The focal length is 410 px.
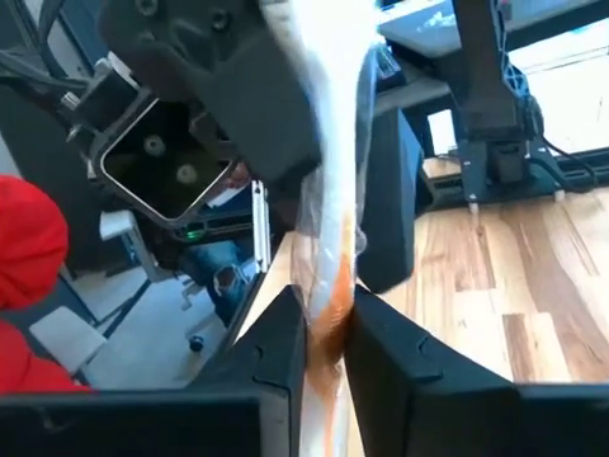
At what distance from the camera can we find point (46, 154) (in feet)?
7.948

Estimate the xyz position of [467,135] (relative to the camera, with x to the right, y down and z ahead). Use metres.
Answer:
(0.220, -0.126, 0.561)

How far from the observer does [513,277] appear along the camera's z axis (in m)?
0.471

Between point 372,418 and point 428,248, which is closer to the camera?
point 372,418

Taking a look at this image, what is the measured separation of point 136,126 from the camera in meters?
0.159

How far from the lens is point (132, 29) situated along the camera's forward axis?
0.353ft

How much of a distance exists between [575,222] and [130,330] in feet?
6.800

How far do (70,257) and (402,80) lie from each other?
267.4 centimetres

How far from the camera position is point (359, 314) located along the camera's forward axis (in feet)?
0.283

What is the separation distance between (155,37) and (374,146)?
0.072 m

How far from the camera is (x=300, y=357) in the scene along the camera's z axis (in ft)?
0.245

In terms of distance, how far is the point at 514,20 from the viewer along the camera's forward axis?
838 mm

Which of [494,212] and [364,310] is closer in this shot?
[364,310]

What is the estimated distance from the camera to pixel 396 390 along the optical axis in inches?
2.54

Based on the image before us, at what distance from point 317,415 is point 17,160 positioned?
301.0 centimetres

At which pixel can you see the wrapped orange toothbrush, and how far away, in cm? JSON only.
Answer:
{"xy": [331, 274], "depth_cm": 8.8}

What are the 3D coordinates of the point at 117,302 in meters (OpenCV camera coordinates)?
(-1.102, 0.438, 2.363)
